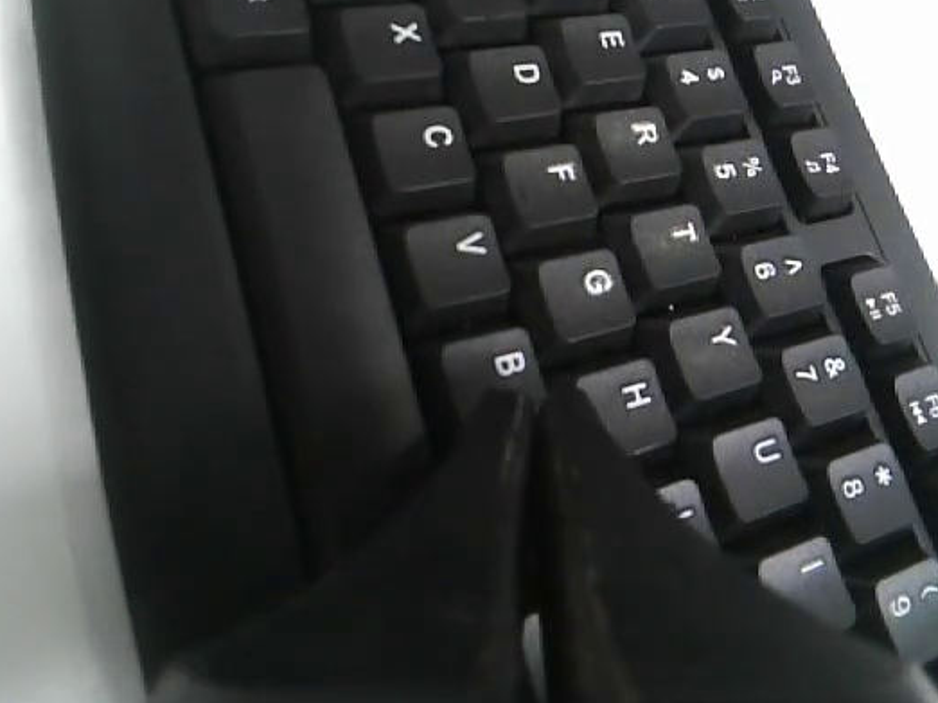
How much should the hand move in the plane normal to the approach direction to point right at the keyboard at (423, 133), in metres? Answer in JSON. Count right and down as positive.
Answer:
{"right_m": -0.017, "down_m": -0.042}
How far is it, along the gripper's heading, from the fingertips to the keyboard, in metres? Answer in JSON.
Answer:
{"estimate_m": 0.036}
